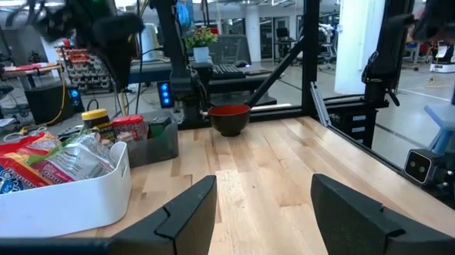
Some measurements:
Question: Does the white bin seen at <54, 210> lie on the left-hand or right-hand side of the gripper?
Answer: Going by the photo, left.

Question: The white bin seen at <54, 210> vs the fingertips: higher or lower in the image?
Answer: The white bin seen at <54, 210> is lower in the image.

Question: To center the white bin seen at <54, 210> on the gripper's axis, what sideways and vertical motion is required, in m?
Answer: Move 0.261 metres left and 0.144 metres down.

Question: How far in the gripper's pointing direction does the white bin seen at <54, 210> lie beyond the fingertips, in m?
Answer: 0.179 metres more.

